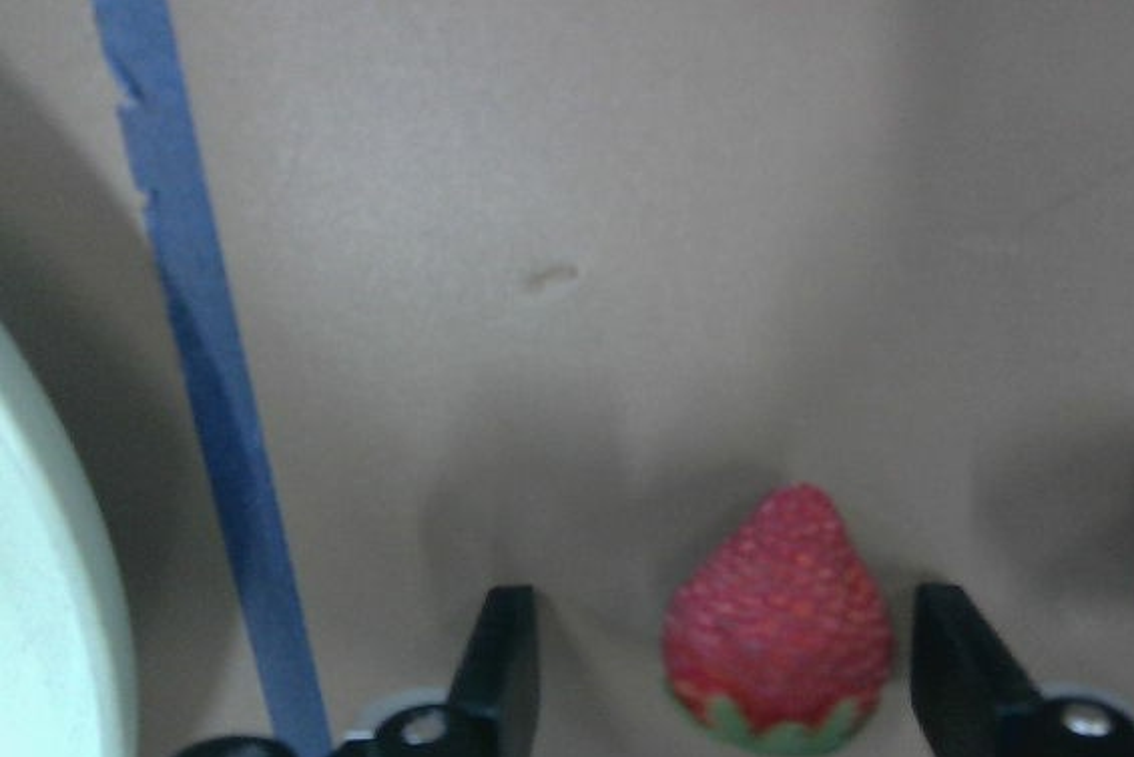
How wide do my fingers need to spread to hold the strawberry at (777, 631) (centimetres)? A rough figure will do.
3 centimetres wide.

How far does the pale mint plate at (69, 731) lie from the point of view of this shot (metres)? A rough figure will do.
The camera is 0.14 metres from the pale mint plate at (69, 731).

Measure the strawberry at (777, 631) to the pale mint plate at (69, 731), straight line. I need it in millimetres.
105 millimetres

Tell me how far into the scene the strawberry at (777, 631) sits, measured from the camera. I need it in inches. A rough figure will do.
Estimated at 5 inches.

